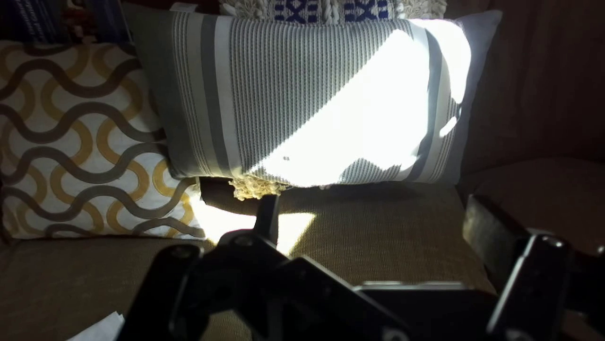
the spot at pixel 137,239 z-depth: 77.4 centimeters
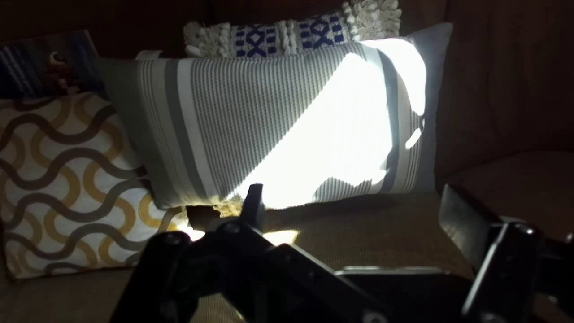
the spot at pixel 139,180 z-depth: 72.8 centimeters
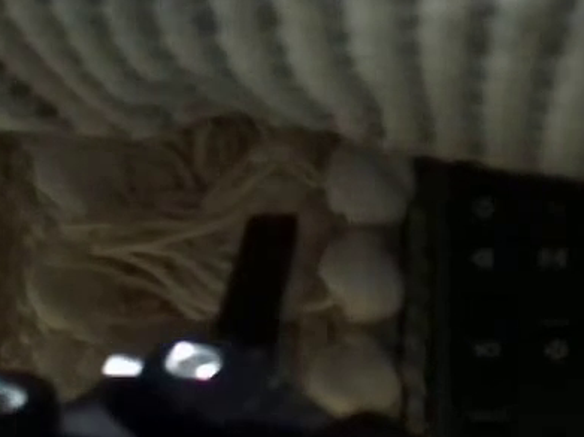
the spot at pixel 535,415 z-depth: 20.3 centimeters
